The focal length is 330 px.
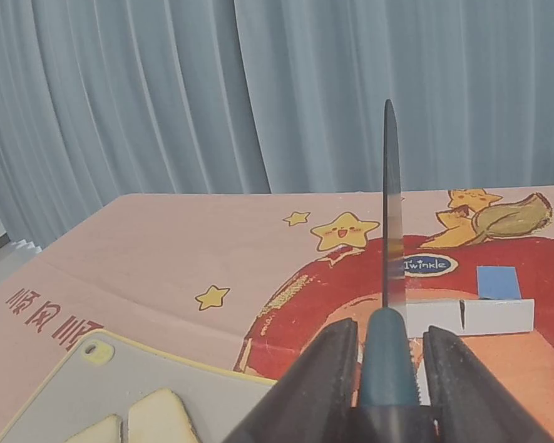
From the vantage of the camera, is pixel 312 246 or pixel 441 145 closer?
pixel 312 246

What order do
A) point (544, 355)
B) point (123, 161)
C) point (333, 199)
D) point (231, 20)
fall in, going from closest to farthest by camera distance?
point (544, 355) < point (333, 199) < point (231, 20) < point (123, 161)

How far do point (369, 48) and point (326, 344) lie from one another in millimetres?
883

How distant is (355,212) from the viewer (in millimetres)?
428

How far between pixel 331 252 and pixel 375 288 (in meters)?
0.08

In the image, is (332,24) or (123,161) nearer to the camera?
(332,24)

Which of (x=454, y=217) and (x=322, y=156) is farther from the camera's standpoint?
(x=322, y=156)

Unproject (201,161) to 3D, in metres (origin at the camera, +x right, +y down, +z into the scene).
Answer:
(-0.276, -0.208, 1.195)

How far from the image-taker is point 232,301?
34.2 centimetres

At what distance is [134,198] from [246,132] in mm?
477

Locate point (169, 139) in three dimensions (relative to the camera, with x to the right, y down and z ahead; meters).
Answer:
(-0.420, -0.294, 1.252)

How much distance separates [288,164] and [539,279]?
864 mm

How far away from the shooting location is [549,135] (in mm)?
638

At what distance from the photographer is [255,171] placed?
111.5 cm

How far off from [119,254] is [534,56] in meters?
0.96

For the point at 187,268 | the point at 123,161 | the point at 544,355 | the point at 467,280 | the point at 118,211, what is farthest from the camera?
the point at 123,161

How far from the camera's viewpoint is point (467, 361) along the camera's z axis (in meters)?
0.07

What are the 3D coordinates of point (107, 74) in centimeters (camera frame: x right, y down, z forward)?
(-71.2, -54.4, 122.9)

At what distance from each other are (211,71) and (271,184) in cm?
40.5

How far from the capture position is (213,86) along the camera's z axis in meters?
1.01

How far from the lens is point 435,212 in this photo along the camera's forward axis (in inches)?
14.75

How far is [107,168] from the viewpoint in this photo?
60.44 inches

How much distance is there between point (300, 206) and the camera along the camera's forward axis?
0.48 metres
